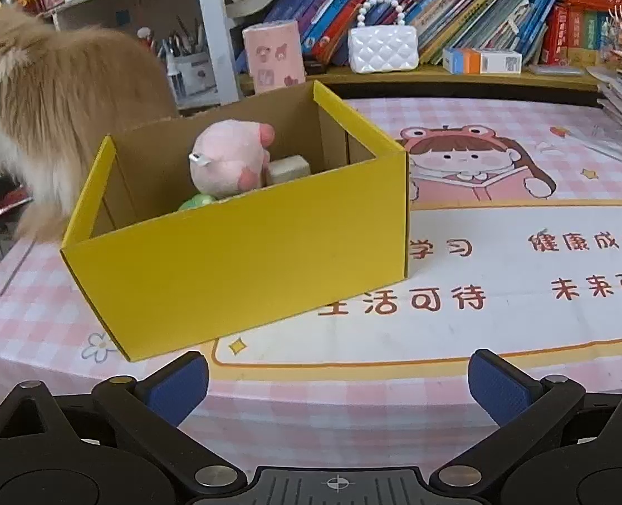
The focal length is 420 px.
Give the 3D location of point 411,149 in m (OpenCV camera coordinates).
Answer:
(0.132, -0.137, 0.528)

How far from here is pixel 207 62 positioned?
2.791 ft

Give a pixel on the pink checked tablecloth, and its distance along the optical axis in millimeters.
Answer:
(506, 137), 533 millimeters

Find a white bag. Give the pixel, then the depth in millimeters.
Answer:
[383, 46], 663 millimeters

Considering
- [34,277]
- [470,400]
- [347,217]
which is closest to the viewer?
[470,400]

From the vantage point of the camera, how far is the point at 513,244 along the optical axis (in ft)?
1.166

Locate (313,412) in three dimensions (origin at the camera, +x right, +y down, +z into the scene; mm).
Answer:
(1, 108, 266)

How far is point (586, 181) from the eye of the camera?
1.398ft

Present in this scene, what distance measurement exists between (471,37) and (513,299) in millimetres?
600

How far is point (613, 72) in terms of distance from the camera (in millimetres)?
587

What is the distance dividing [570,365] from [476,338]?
7.5 centimetres

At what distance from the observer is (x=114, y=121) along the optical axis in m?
0.448

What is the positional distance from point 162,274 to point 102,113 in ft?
0.966

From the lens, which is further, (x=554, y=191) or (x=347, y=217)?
(x=554, y=191)

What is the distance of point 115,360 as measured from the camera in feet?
1.013

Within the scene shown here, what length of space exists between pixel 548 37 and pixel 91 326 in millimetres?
886

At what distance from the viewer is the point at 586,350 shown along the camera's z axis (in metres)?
0.254

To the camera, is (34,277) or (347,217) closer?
(347,217)

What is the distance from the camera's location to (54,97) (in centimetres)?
40.4
